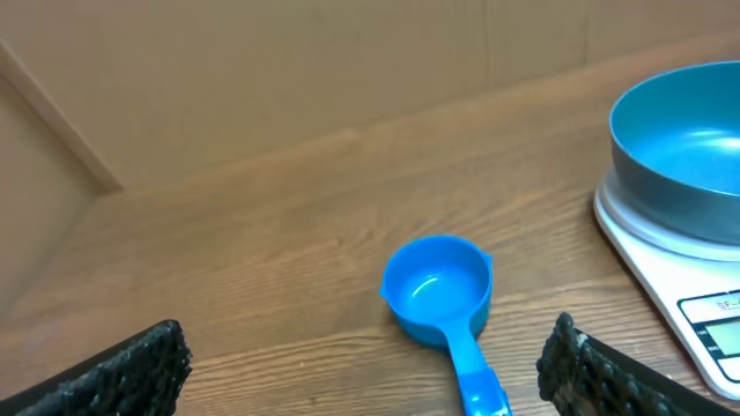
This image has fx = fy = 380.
1. the small blue scoop less than 11 cm from the end effector fingertips
Options: Yes | No
No
2. Left of the end effector or right of it, where's the white scale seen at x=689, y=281?
Options: right | left
right
3. Advance the TCP 20 cm along its approach direction: would it remain short of the white scale?
Options: No | Yes
No
